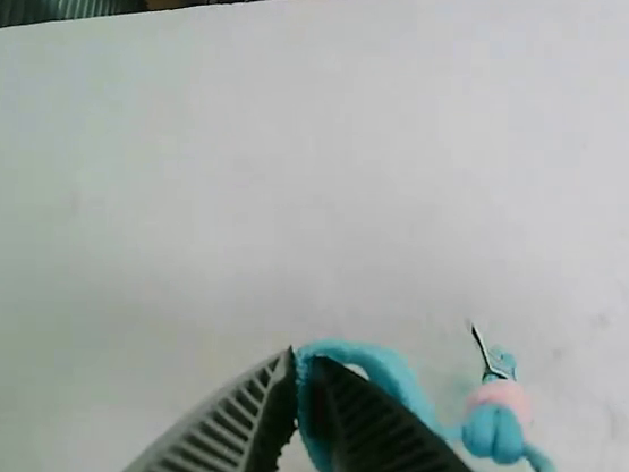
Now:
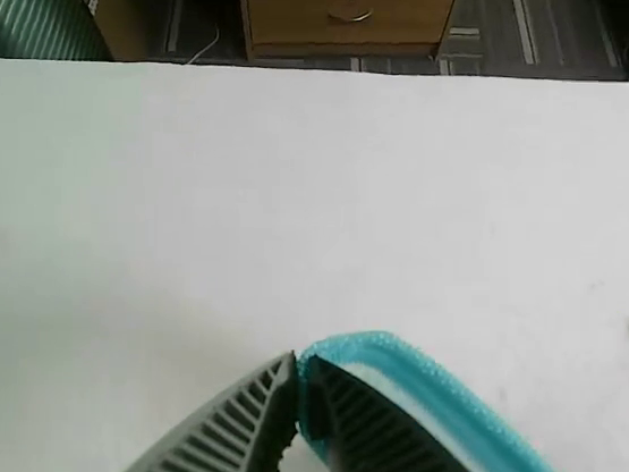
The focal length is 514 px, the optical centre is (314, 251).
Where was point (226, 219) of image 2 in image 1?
[261, 119]
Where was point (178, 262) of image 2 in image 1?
[215, 176]
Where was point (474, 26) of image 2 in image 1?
out of view
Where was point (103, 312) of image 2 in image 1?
[145, 240]
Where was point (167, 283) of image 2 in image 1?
[207, 200]
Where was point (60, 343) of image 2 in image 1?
[107, 277]
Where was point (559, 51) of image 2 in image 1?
out of view
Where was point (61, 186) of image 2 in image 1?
[75, 105]
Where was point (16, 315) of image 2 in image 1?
[56, 254]
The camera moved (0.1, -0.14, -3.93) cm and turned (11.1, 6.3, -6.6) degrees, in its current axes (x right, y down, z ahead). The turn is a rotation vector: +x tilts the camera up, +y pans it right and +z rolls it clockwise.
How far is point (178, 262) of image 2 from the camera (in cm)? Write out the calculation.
Same point in image 1: (215, 176)
Lens distortion: small
With the camera's turn undone = (215, 176) rotated by (-11.1, -6.3, 6.6) degrees = (160, 261)
Disparity in x = 160 - 178 = -18 px
Pixels from centre = 160 - 314 = -154 px
Depth = (focal length * move right - pixels from centre * move ahead) / disparity = (514 * 0.1 - (-154) * (-3.93)) / (-18) = (51.4 - 605.22) / (-18) = -553.82 / (-18) = 30.8 cm
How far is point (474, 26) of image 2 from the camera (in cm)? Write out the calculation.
Same point in image 1: out of view, so can't triangulate
Estimated depth ~ 144.2 cm
